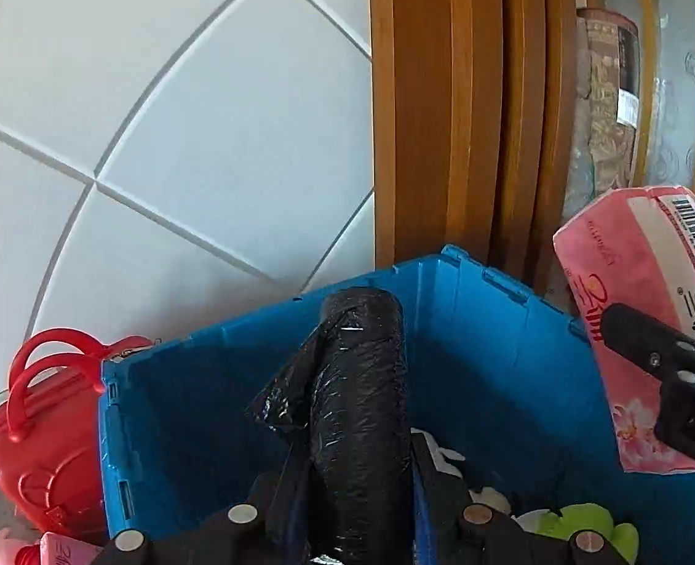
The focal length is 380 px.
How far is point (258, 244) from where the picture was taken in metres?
0.602

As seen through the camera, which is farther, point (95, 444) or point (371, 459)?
point (95, 444)

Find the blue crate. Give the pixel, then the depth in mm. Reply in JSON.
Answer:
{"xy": [512, 360], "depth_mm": 363}

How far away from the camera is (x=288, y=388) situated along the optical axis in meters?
0.115

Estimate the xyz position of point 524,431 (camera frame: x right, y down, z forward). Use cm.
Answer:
(19.5, 15.6, 35.6)

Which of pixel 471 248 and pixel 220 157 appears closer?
pixel 220 157

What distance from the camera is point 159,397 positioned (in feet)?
1.015

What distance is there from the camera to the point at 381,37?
47.3 centimetres

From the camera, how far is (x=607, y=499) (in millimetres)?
257

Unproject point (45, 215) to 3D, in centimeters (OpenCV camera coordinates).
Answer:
(-41.4, -11.3, 39.6)

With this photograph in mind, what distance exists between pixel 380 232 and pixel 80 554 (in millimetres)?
643

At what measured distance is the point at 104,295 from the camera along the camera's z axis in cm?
48.7

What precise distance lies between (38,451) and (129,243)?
12.33 inches

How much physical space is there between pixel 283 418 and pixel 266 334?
24.6 cm

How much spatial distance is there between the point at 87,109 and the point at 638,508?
0.774m

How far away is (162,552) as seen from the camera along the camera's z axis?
59 mm

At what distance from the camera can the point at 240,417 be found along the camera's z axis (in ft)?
1.194

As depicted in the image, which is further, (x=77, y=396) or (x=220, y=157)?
(x=220, y=157)
